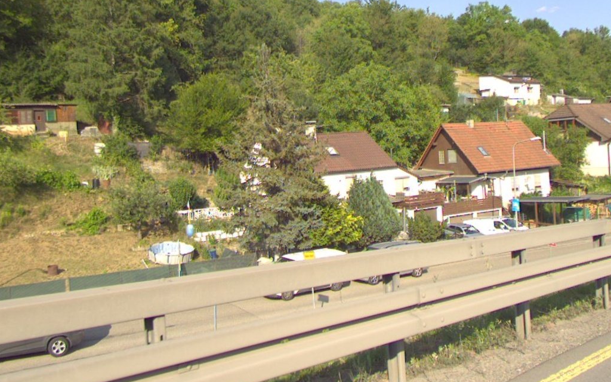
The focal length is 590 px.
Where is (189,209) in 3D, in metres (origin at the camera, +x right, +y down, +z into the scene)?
(-8.47, 1.31, 42.63)

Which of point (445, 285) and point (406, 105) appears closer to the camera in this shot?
point (445, 285)

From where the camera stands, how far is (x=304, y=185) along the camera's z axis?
3318 cm

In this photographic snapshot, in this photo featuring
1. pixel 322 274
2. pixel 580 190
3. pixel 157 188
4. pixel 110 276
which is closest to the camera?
pixel 110 276

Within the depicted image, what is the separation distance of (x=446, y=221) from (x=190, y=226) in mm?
17365

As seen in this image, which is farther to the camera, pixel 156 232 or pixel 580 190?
pixel 580 190

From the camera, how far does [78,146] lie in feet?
162

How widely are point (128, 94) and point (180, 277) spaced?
2776 centimetres

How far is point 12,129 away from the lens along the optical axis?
49.7 meters

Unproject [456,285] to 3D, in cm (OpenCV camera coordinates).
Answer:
(787, 476, 3212)

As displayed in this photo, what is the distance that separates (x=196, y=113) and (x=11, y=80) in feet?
69.9

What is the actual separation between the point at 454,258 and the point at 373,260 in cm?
879

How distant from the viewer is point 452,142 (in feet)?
185

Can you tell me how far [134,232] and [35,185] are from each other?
892 cm

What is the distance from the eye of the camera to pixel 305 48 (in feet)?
248

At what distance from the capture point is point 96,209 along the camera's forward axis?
40458 millimetres

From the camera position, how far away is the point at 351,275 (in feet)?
105

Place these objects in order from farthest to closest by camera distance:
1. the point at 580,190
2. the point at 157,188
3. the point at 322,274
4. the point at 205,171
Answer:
the point at 580,190
the point at 205,171
the point at 157,188
the point at 322,274

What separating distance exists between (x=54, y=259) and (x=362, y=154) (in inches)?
972

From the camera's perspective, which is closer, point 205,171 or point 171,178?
point 171,178

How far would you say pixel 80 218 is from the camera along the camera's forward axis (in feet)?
133

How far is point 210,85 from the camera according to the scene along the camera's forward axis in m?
51.5

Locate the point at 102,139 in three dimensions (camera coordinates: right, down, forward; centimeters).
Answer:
(-1711, -416, 4842)
